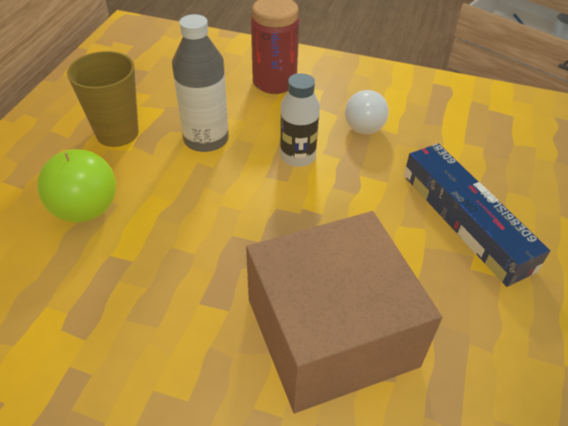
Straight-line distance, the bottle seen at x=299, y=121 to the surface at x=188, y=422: 34 cm.
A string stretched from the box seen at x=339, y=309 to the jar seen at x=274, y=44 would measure 41 cm.
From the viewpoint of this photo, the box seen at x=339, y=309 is 45 cm away.
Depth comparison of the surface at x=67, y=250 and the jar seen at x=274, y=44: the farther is the jar seen at x=274, y=44.
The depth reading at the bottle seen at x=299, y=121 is 64 cm.
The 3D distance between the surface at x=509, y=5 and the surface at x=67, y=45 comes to 145 cm.
